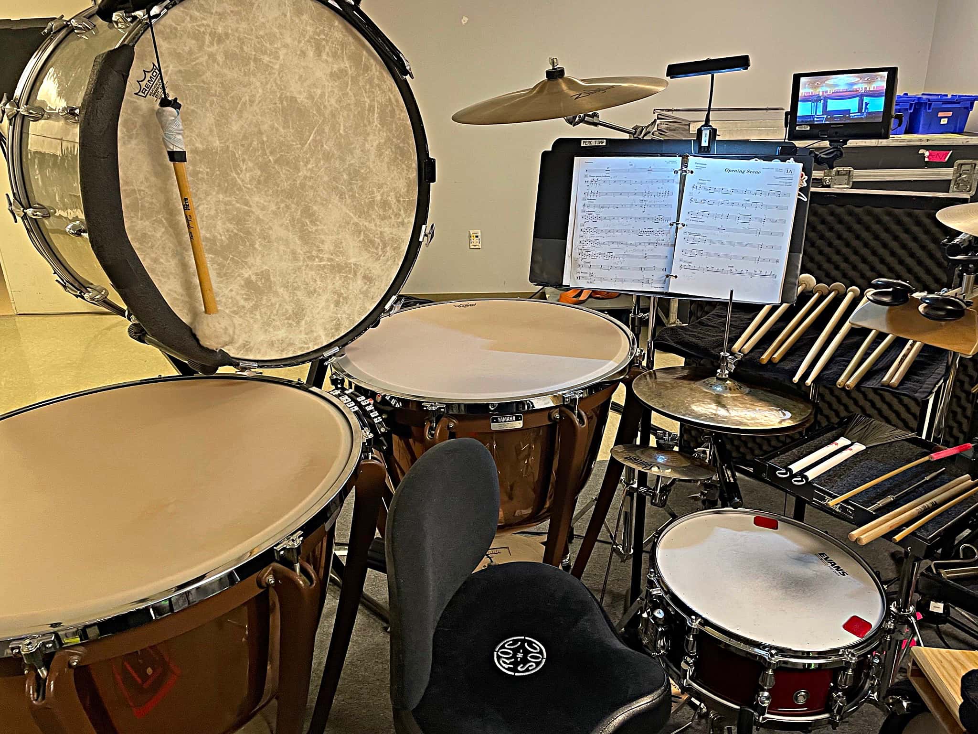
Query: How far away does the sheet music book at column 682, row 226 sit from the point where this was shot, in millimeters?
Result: Approx. 1937 millimeters
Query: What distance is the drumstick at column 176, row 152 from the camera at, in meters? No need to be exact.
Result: Approx. 1.51 meters
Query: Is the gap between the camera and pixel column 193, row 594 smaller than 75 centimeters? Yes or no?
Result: No
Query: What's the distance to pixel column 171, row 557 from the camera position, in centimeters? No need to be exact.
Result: Approx. 123 centimeters
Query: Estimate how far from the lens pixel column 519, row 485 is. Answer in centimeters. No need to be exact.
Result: Approx. 184 centimeters
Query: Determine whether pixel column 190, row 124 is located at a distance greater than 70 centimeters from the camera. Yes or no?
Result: Yes
